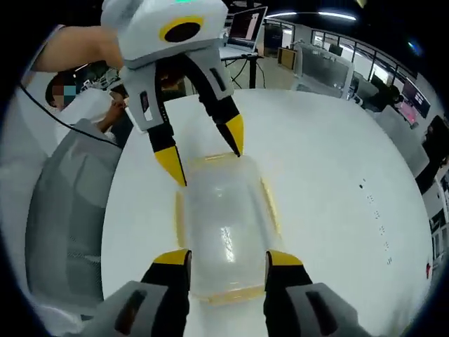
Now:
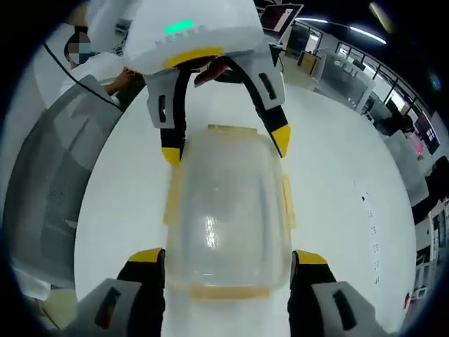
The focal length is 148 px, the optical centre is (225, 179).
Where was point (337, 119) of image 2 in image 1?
[322, 111]
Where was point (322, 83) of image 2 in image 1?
[304, 77]
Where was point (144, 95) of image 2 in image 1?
[138, 129]
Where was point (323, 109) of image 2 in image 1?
[308, 105]
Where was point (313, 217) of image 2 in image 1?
[311, 214]
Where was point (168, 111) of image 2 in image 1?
moved
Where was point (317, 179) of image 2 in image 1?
[309, 178]
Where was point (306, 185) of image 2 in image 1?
[299, 186]
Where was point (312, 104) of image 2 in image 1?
[296, 104]
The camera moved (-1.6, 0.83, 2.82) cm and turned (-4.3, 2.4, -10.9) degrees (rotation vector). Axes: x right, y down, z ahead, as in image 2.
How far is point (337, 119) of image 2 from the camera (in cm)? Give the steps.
Same point in image 1: (322, 111)
Lens distortion: too large to triangulate
Estimated depth ≈ 38.5 cm
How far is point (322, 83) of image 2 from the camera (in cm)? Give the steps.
Same point in image 1: (304, 77)
Lens distortion: too large to triangulate
Estimated depth ≈ 77.7 cm
